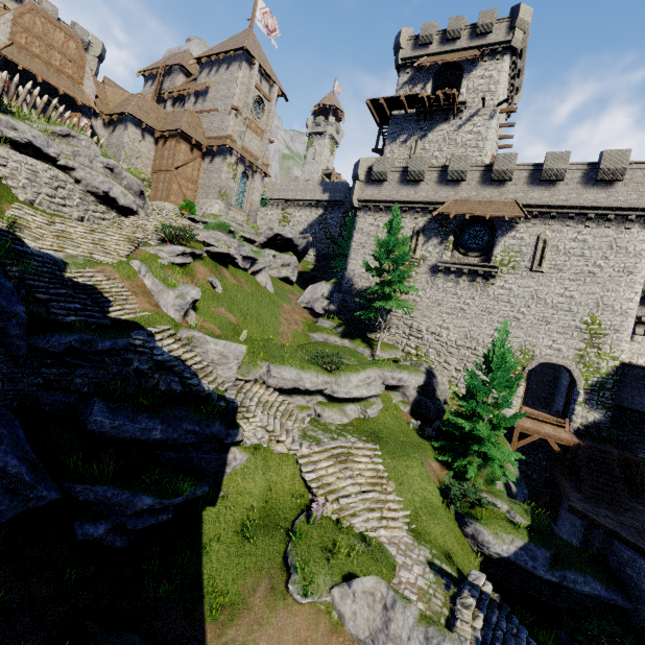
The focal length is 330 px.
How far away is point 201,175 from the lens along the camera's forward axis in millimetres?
32965

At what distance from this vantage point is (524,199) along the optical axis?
2308 cm

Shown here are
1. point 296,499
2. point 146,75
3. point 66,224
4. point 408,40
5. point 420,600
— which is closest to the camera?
point 420,600

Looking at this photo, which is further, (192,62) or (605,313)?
(192,62)

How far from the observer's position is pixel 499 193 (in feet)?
78.0

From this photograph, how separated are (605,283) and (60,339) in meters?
28.2

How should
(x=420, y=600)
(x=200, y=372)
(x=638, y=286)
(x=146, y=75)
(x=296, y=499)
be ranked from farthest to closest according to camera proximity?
(x=146, y=75)
(x=638, y=286)
(x=200, y=372)
(x=296, y=499)
(x=420, y=600)

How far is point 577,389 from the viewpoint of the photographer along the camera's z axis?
2156cm

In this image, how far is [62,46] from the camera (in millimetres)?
24006

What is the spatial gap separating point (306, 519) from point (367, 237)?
22367 millimetres

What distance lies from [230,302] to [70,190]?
11.0 metres

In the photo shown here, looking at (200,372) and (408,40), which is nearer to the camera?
(200,372)

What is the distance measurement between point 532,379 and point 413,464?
65.5 feet

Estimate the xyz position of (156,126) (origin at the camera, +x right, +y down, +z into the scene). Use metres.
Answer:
(-15.56, -18.29, 30.86)

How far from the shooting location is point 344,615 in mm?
8936

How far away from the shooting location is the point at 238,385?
50.2 ft

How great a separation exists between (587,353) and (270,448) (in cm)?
2079

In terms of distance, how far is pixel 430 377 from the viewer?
70.3 feet

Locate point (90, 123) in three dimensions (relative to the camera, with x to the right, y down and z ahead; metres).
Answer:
(-18.65, -15.97, 26.45)

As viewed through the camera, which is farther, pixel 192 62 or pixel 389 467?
pixel 192 62

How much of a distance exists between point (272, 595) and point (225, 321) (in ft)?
42.4

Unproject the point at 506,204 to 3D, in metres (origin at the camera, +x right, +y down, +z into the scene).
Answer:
(12.82, -8.27, 23.40)

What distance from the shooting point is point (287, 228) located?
1363 inches
